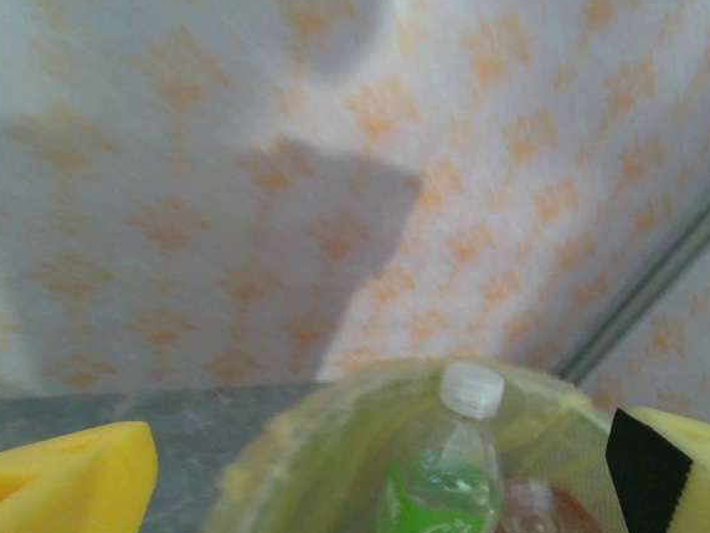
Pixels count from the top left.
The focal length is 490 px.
Q: How much further along its pointing direction must the tool tip go to reach the level of the green label?
A: 0.089 m
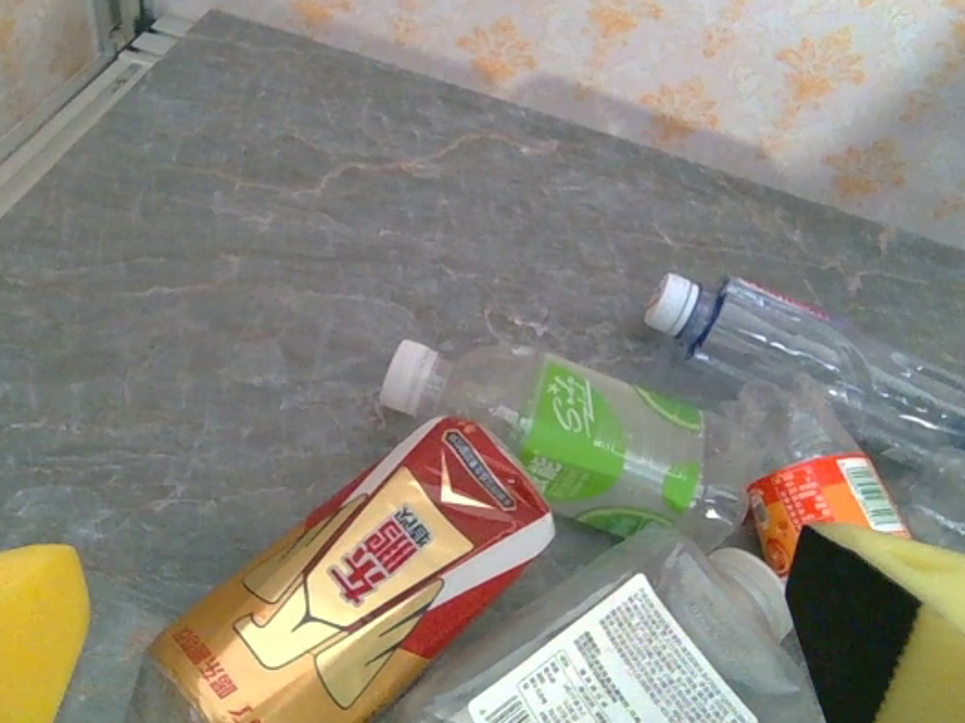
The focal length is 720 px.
Q: How much further along its pointing direction must the tool tip go to reach the level of the white label seen at (x=623, y=670)?
A: 0.097 m
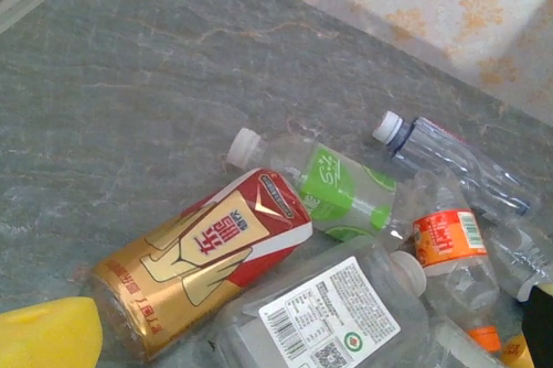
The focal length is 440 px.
Q: How much further along its pointing direction must the tool tip go to reach the level of the white label seen at (x=330, y=322)?
A: 0.136 m
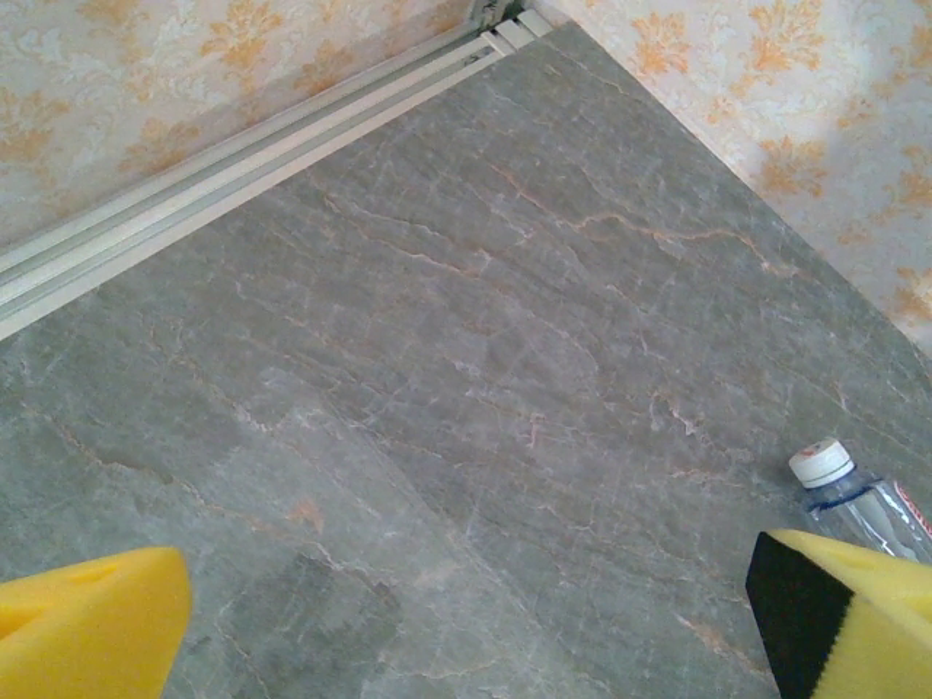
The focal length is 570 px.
Q: How much further along its pointing direction must the tool tip go to reach the level of the white cap?
A: 0.215 m
